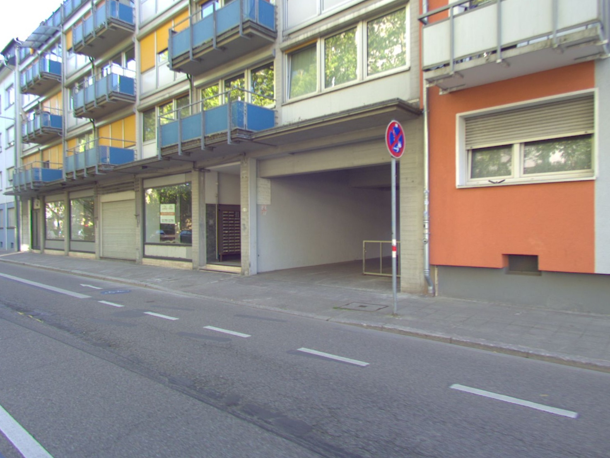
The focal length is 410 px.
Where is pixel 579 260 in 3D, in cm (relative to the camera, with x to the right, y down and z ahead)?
(429, 48, 655)

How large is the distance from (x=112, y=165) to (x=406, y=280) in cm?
1190

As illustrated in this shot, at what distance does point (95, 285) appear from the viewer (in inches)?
464

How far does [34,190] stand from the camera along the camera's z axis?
21.0 metres

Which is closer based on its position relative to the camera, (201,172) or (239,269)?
(239,269)

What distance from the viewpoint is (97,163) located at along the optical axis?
50.8ft

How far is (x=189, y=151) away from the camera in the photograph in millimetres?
11655

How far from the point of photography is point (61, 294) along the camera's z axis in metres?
9.98

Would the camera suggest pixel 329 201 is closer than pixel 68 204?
Yes

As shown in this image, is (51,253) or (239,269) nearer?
(239,269)

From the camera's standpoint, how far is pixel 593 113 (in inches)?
263

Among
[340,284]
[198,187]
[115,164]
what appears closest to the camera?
[340,284]

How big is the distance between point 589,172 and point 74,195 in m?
21.8

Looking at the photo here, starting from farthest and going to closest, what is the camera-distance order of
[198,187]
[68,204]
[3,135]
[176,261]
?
[3,135], [68,204], [176,261], [198,187]

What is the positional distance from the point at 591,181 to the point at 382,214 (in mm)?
11366

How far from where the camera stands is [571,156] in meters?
6.97

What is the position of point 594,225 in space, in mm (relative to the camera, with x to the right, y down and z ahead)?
(4431, -56, 6401)

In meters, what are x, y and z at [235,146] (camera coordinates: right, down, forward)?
(-1.89, -2.17, 11.18)

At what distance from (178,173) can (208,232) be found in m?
2.37

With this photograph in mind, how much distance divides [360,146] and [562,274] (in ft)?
16.7

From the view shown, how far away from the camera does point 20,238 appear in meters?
27.0

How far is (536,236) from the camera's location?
6.95 meters

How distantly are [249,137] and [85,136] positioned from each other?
1358 centimetres
